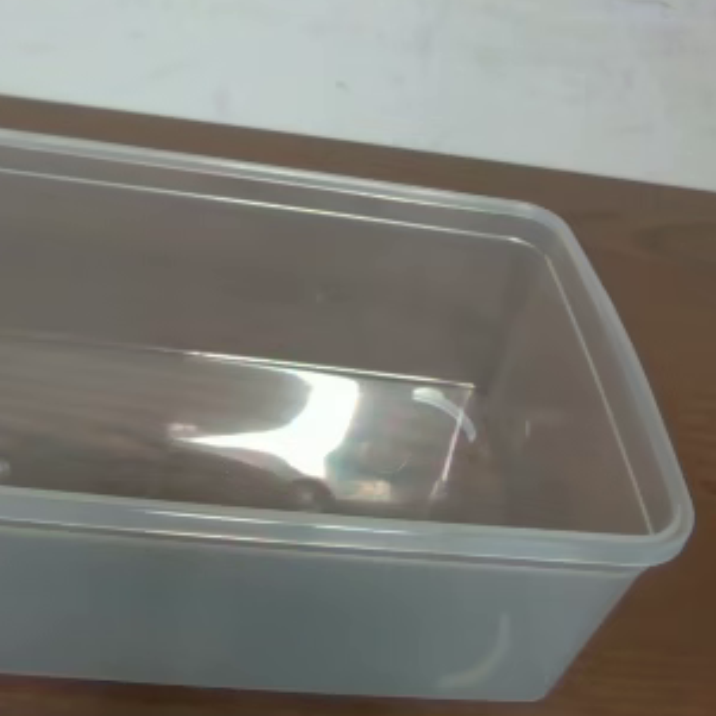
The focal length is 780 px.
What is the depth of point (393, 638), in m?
0.227
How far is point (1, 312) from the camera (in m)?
0.357
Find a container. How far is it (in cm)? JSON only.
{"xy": [239, 398], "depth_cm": 35.8}
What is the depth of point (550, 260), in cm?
32.1
